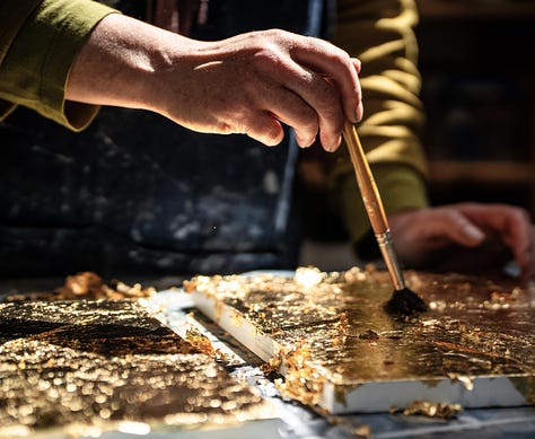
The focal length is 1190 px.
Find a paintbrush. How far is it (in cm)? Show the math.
Location: (379, 227)
Edge pixels: (345, 121), (409, 313)
Span in pixels = √((409 - 345)² + (313 - 121)²) = 202 px
Physical span ≈ 15.0 cm
Distance = focal length × physical span / span in pixels = 1190 × 15.0 / 202 = 88.4 cm
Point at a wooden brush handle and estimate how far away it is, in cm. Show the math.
Location: (366, 181)
Edge pixels: (345, 121), (383, 233)
Span in pixels = √((383 - 345)² + (233 - 121)²) = 118 px
Physical span ≈ 8.8 cm
Distance = focal length × physical span / span in pixels = 1190 × 8.8 / 118 = 88.7 cm
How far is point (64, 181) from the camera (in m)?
1.133
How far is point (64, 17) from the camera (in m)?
0.860
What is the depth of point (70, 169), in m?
1.132
